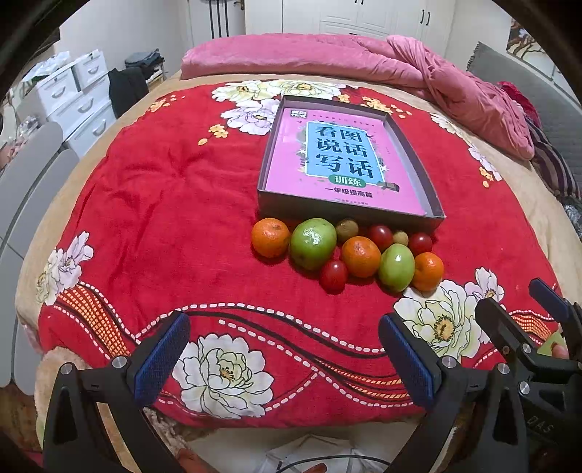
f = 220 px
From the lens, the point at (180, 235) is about 22.9 centimetres away.
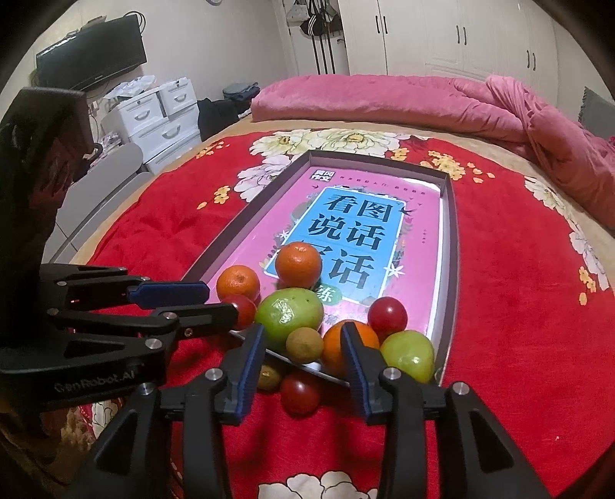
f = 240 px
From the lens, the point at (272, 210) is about 30.2 centimetres away.
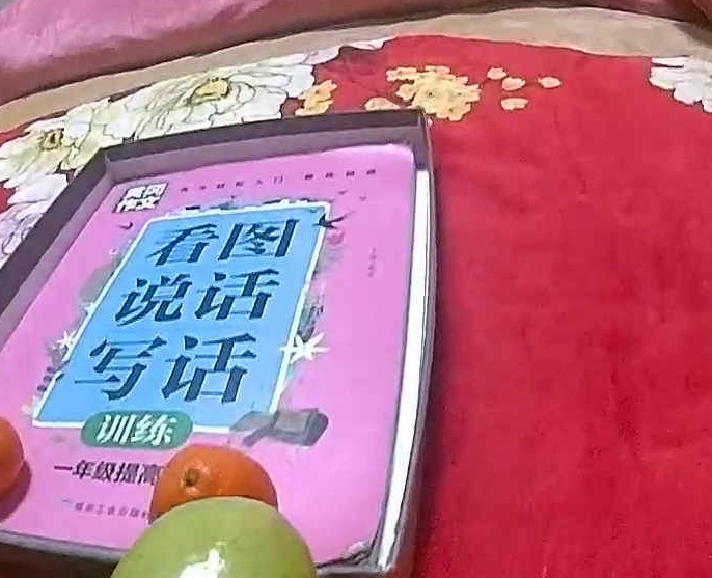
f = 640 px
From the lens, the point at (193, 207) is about 39.3 centimetres away.
